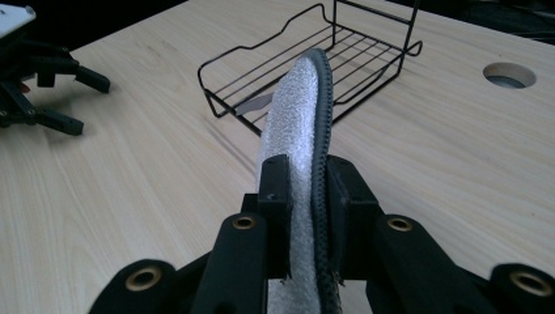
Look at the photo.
### What distance separates pixel <440, 156> from the camera? Tell me briefly.
25.7 cm or so.

### Camera distance of pixel <214, 68>? Answer in a sentence.
Pixel <214, 68> sits about 40.1 cm away.

### Tell me the depth offset from pixel <111, 234> to pixel <168, 92>. Answer in a sentence.
Pixel <168, 92> sits 12.8 cm further back.

